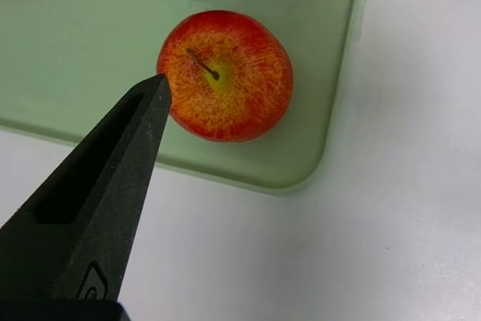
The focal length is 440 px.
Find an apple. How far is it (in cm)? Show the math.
Position in the image: (224, 63)
Endpoints: (206, 12), (247, 140)
Size in the image = sqrt((247 - 206)^2 + (140 - 12)^2) = 134 px
Real size: about 7.5 cm
Depth = focal length * real size / size in the image = 440 * 7.5 / 134 = 24.6 cm
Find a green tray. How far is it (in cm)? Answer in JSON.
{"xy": [30, 29], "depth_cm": 34.9}
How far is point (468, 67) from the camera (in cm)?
28.3
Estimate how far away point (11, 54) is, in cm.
35.0
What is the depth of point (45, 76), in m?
0.341
